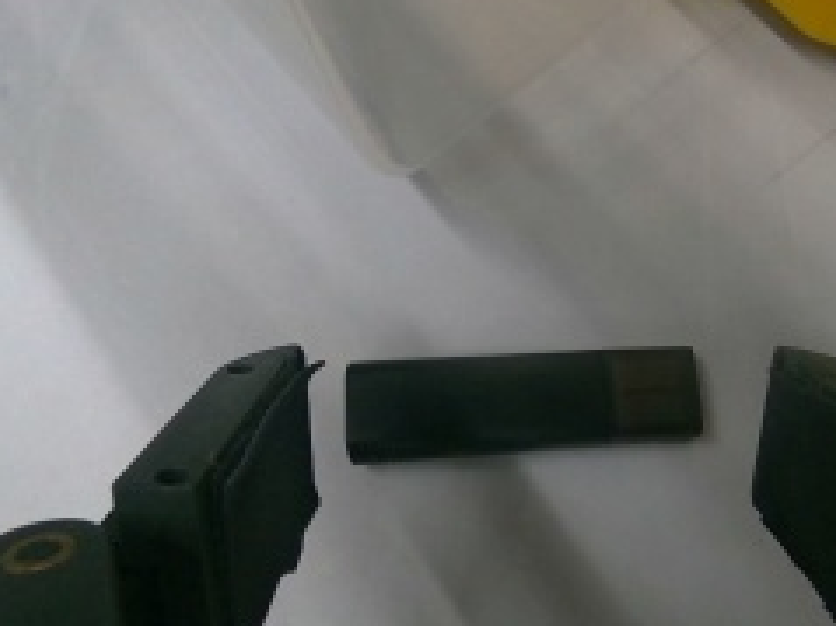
A gripper closing on the small black bar at pixel x=494, y=403 needs an opening of about 1.6 cm.
Tip to tip, the small black bar at pixel x=494, y=403 measures about 6.0 cm.
